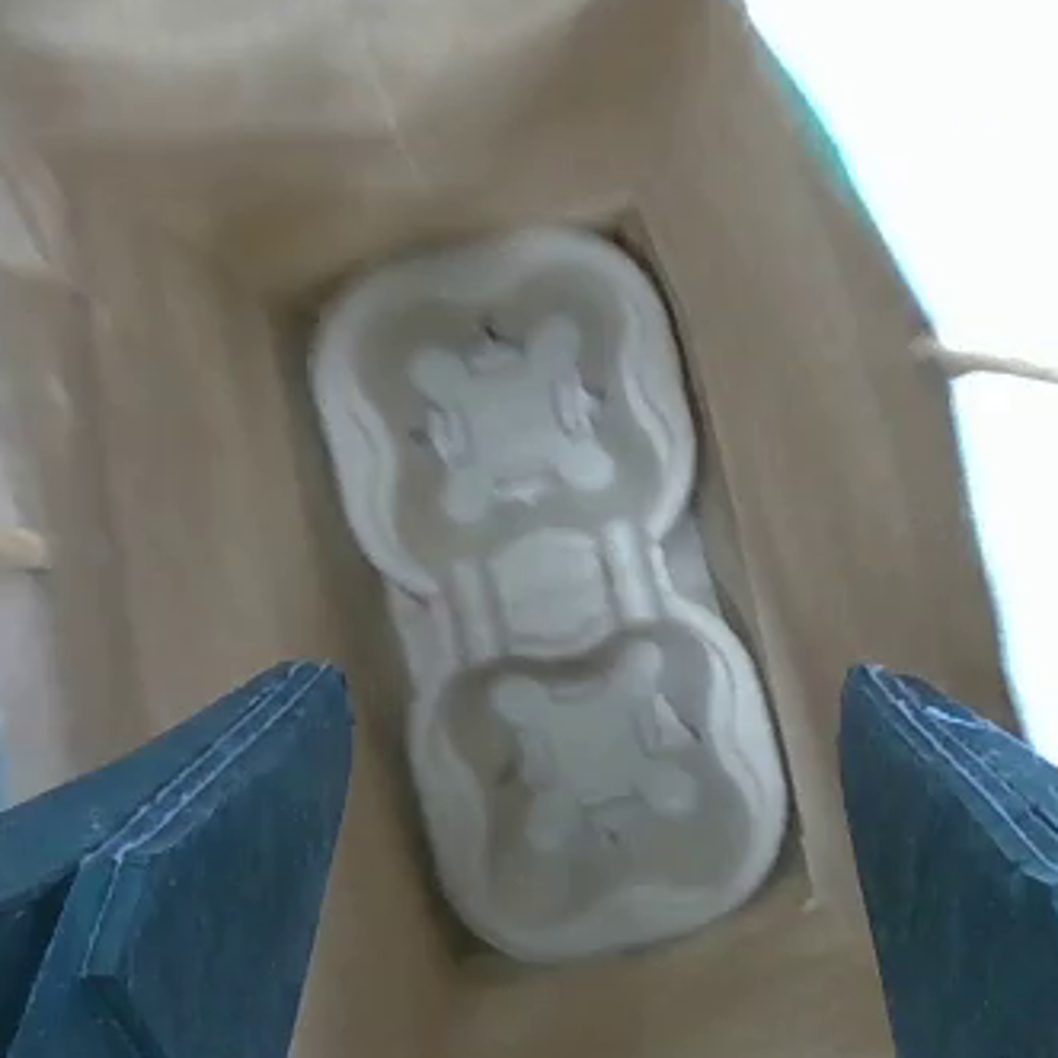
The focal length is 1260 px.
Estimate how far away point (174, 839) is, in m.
0.09
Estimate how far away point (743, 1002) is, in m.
0.31
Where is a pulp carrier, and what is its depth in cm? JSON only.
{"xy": [538, 576], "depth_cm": 38.8}
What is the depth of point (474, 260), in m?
0.38
